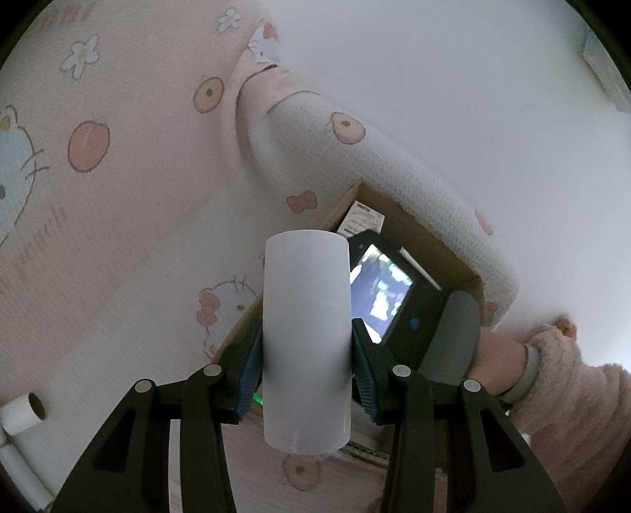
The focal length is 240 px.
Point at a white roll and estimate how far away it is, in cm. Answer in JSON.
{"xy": [307, 283], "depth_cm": 10.4}
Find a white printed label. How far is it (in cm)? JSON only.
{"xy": [360, 219], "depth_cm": 29.8}
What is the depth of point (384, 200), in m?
0.32
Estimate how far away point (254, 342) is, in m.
0.10
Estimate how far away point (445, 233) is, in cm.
32.1
